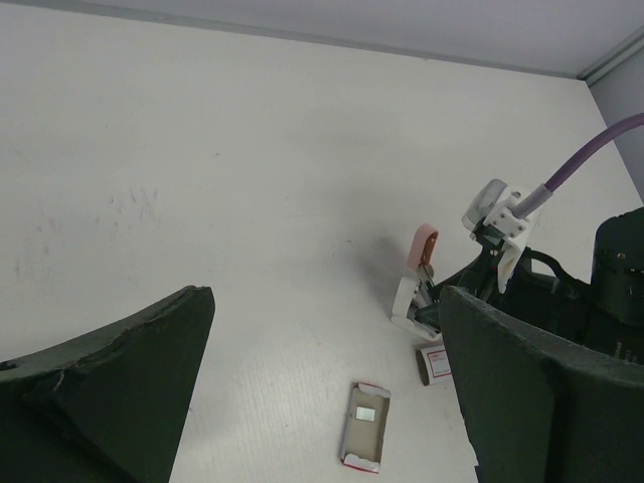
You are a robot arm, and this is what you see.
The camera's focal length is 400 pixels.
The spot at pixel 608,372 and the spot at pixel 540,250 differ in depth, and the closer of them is the spot at pixel 608,372.
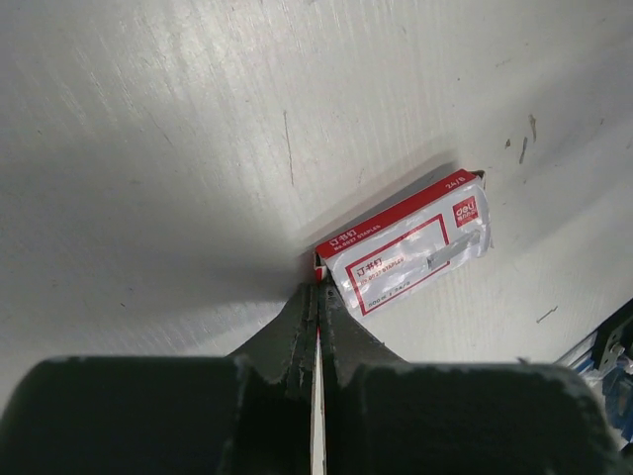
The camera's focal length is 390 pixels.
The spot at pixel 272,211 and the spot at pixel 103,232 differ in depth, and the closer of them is the spot at pixel 103,232.
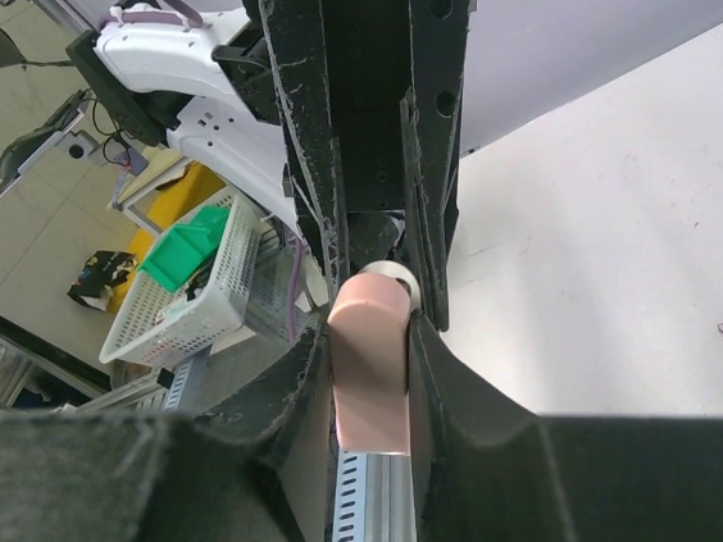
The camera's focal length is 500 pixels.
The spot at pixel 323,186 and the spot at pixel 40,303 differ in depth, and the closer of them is the spot at pixel 323,186.
